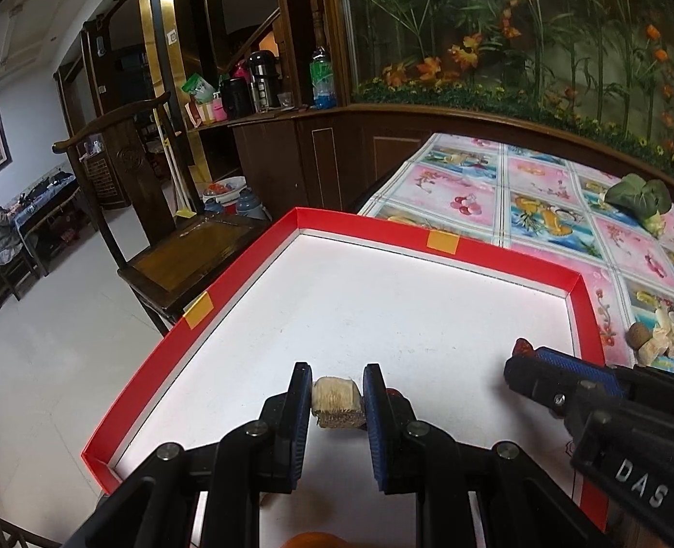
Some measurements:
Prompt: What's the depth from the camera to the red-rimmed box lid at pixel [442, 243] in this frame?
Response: 225 mm or so.

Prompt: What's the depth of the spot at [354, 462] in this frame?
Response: 122 mm or so.

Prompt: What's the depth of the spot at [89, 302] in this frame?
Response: 1550 mm or so.

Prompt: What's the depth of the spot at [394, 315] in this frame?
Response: 195 mm or so.

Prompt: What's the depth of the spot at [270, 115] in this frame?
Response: 1284 mm or so.

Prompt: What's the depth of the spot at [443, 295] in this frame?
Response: 207 mm or so.

